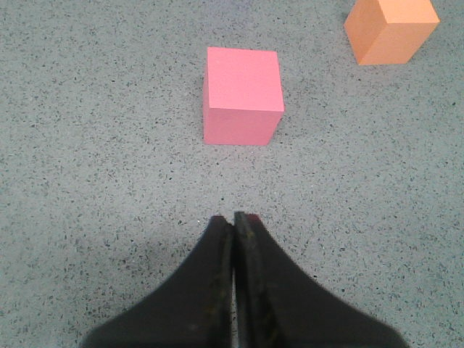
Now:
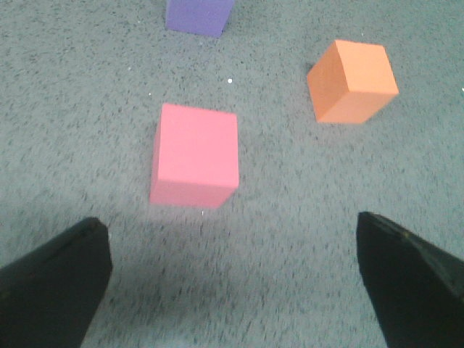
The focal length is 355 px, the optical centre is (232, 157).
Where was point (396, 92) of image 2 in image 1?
[438, 21]
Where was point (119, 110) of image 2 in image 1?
[170, 68]
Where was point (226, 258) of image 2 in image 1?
[279, 188]
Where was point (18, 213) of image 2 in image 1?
[93, 155]
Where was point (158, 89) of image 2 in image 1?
[202, 48]
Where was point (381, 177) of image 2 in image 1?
[431, 111]
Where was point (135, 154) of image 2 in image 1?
[187, 103]
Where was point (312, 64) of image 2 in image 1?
[347, 13]
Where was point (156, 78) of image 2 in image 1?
[199, 39]
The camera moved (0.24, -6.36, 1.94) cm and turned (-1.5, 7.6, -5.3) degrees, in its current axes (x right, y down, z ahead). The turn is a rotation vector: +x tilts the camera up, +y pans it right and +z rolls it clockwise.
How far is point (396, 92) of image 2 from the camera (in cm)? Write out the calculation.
In image 1: (438, 21)
Lens distortion: small
With the camera's turn undone = (438, 21) rotated by (1.5, -7.6, 5.3) degrees = (392, 36)
Parallax in y = 36 - 92 = -56 px
Pixels from centre = 36 - 157 = -121 px
Depth = (focal length * move down - pixels from centre * move ahead) / parallax = (355 * (-6.36) - (-121) * 1.94) / (-56) = (-2257.8 - (-234.74)) / (-56) = -2023.06 / (-56) = 36.1 cm
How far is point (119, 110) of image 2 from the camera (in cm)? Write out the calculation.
In image 1: (170, 68)
Lens distortion: small
With the camera's turn undone = (170, 68) rotated by (1.5, -7.6, 5.3) degrees = (129, 47)
Parallax in y = 47 - 110 = -63 px
Pixels from centre = 47 - 157 = -110 px
Depth = (focal length * move down - pixels from centre * move ahead) / parallax = (355 * (-6.36) - (-110) * 1.94) / (-63) = (-2257.8 - (-213.4)) / (-63) = -2044.4 / (-63) = 32.5 cm
